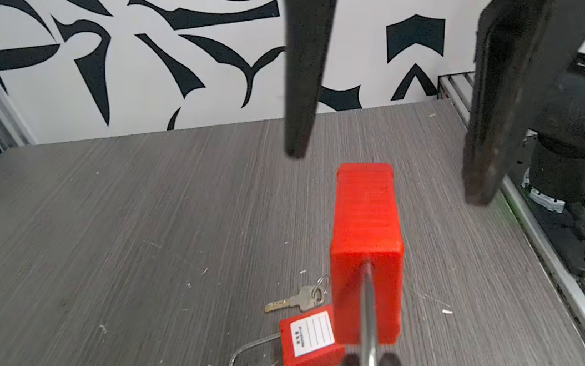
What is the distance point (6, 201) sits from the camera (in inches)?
22.36

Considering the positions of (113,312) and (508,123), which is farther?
(113,312)

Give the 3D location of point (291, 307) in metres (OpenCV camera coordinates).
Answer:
(0.003, 0.101, 0.339)

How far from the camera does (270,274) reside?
373mm

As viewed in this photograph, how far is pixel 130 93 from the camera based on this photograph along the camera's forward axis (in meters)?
0.685

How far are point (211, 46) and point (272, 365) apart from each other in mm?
476

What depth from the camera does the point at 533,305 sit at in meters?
0.282

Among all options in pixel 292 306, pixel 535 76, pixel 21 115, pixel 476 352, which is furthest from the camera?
pixel 21 115

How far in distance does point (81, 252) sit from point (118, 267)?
59mm

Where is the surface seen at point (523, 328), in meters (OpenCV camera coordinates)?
(0.184, 0.109, 0.271)

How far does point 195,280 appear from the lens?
390 mm

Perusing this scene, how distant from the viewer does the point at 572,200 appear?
1.064 ft

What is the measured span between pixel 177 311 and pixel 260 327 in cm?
8.2

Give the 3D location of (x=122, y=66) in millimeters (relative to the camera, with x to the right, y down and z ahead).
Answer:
(-261, -176, 658)

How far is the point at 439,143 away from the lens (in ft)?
1.552

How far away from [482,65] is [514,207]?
310 millimetres

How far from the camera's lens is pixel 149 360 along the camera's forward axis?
1.102 ft

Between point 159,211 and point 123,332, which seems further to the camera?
point 159,211

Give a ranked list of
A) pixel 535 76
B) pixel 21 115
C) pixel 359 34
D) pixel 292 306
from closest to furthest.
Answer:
pixel 535 76, pixel 292 306, pixel 359 34, pixel 21 115

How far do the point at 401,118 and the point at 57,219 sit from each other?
0.458 metres

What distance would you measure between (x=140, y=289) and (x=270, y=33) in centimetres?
39.3

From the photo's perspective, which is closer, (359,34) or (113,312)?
(113,312)

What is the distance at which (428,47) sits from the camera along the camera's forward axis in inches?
23.17
